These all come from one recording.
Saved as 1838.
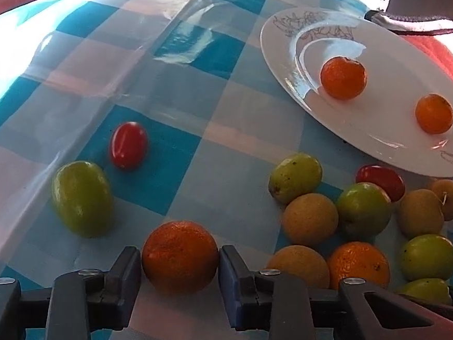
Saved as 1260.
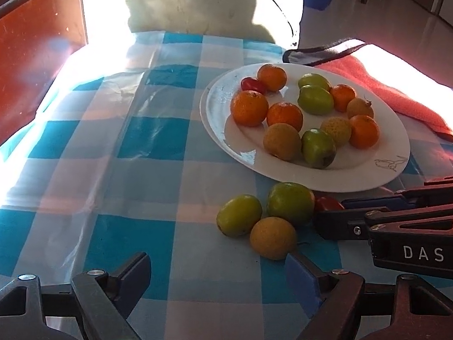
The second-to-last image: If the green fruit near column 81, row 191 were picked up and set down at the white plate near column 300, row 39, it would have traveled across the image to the right.
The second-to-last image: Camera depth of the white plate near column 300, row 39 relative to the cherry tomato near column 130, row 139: farther.
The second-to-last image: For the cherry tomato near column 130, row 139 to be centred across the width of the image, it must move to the right.
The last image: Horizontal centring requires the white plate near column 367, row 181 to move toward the left.
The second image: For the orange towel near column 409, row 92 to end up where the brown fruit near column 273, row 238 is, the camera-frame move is 19.9 cm left, 14.3 cm down and 13.9 cm back.
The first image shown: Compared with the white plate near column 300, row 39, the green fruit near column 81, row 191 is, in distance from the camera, closer.
